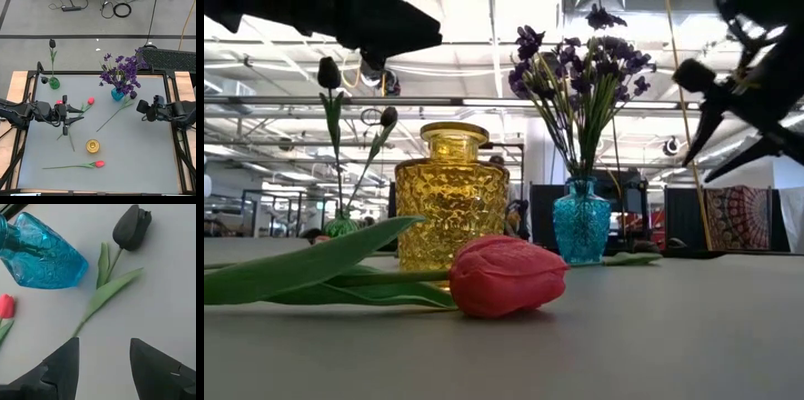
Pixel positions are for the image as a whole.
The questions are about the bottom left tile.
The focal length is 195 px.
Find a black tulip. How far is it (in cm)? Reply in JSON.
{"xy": [131, 227], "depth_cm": 20.8}
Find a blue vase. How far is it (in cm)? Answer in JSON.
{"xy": [42, 255], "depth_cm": 21.1}
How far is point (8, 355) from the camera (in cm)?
37.3
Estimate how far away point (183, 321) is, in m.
0.190
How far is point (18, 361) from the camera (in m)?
0.352
